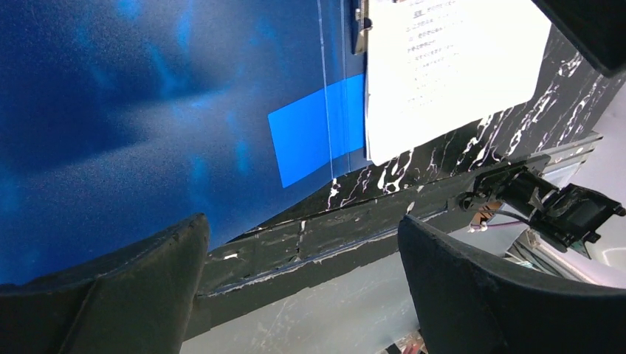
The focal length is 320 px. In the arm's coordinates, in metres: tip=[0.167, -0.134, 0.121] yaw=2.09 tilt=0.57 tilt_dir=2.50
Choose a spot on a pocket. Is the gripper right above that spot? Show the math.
Pocket: pixel (316, 130)
Spot straight below the gripper: (228, 126)
Offset right in the image ≈ 0.071 m
Offset up in the image ≈ -0.022 m
Image right, in the arm's axes = (cos(yaw), sin(yaw)) = (cos(2.09), sin(2.09)) = (-0.496, 0.868)
Image up, in the arm's axes = (-sin(yaw), cos(yaw)) = (-0.868, -0.496)
Move = offset right * image right + offset up * image up = 0.071 * (-0.496, 0.868) + (-0.022) * (-0.868, -0.496) = (-0.016, 0.073) m
Goal = tip + move = (0.167, -0.134) + (-0.016, 0.073) = (0.151, -0.061) m
Length of the move = sqrt((-0.016)^2 + 0.073^2) = 0.075 m
Lined up (within 0.02 m)? 0.075 >= 0.02, so no
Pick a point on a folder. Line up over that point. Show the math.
Folder: pixel (148, 111)
Spot straight below the gripper: (228, 126)
Offset right in the image ≈ -0.046 m
Offset up in the image ≈ 0.023 m
Image right, in the arm's axes = (cos(yaw), sin(yaw)) = (cos(2.09), sin(2.09)) = (-0.496, 0.868)
Image up, in the arm's axes = (-sin(yaw), cos(yaw)) = (-0.868, -0.496)
Move = offset right * image right + offset up * image up = -0.046 * (-0.496, 0.868) + 0.023 * (-0.868, -0.496) = (0.003, -0.051) m
Goal = tip + move = (0.167, -0.134) + (0.003, -0.051) = (0.170, -0.185) m
Length of the move = sqrt(0.003^2 + (-0.051)^2) = 0.051 m
Already lined up (within 0.02 m)? 0.051 >= 0.02, so no
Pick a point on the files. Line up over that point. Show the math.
Files: pixel (444, 66)
Spot straight below the gripper: (228, 126)
Offset right in the image ≈ 0.200 m
Offset up in the image ≈ 0.011 m
Image right, in the arm's axes = (cos(yaw), sin(yaw)) = (cos(2.09), sin(2.09)) = (-0.496, 0.868)
Image up, in the arm's axes = (-sin(yaw), cos(yaw)) = (-0.868, -0.496)
Move = offset right * image right + offset up * image up = 0.200 * (-0.496, 0.868) + 0.011 * (-0.868, -0.496) = (-0.109, 0.168) m
Goal = tip + move = (0.167, -0.134) + (-0.109, 0.168) = (0.058, 0.034) m
Length of the move = sqrt((-0.109)^2 + 0.168^2) = 0.200 m
Already lined up (within 0.02 m)? 0.200 >= 0.02, so no
